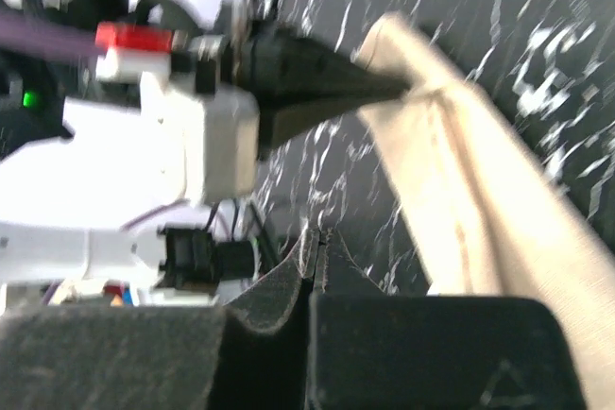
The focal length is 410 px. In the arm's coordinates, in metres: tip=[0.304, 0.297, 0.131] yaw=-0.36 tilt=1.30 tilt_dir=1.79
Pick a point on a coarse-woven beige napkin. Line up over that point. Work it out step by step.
Coarse-woven beige napkin: pixel (506, 240)
Going straight down, the gripper lands at: (512, 229)
Gap right in the image: about -0.004 m
Gap up in the image: about -0.005 m
Image right, in the arm's axes = (cos(yaw), sin(yaw)) = (cos(-0.36), sin(-0.36)) = (0.936, -0.352)
Image up, in the arm's axes = (-sin(yaw), cos(yaw)) = (0.352, 0.936)
Move = gap right * image right + gap up * image up = -0.004 * (0.936, -0.352) + (-0.005) * (0.352, 0.936) = (-0.006, -0.003) m
Goal = tip + move = (0.304, 0.297) + (-0.006, -0.003) = (0.298, 0.294) m
Length of the move = sqrt((-0.006)^2 + (-0.003)^2) = 0.007 m
Lined up before the move (within 0.02 m)? 0.007 < 0.02, so yes
